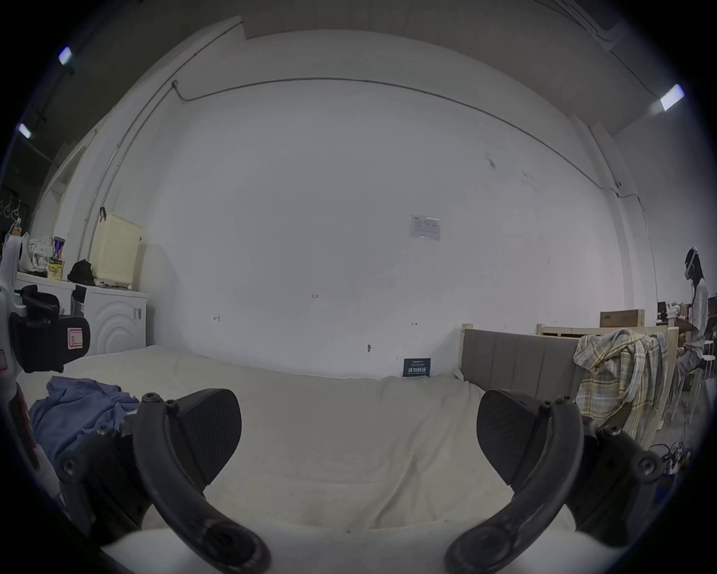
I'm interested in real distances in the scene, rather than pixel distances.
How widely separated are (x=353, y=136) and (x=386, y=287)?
1221 mm

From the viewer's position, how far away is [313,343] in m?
1.205

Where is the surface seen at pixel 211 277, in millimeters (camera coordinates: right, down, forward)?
(-984, -66, 1201)

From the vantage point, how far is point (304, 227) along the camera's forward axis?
128.8 centimetres

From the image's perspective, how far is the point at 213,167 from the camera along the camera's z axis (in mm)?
1293

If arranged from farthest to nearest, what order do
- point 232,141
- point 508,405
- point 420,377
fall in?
point 232,141, point 420,377, point 508,405

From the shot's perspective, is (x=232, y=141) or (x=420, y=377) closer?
(x=420, y=377)

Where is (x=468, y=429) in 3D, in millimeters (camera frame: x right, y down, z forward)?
(353, 458, 523)

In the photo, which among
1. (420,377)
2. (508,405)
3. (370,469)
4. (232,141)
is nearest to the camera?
(508,405)

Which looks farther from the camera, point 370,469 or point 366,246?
point 366,246

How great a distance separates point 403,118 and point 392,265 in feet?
4.606

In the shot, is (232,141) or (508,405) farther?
(232,141)

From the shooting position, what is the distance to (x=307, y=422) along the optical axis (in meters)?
0.594

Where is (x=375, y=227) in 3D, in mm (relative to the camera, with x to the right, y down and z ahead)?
(110, -382, 1325)

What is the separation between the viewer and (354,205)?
1333mm

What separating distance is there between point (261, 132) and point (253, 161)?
0.344m

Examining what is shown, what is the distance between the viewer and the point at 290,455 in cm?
40.7

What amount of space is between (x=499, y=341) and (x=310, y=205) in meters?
1.349

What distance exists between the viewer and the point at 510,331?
1.330 meters

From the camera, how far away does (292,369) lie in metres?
1.172

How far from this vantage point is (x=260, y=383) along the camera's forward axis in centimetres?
86.6

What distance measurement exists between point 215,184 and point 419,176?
5.138ft

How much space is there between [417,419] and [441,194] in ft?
4.748
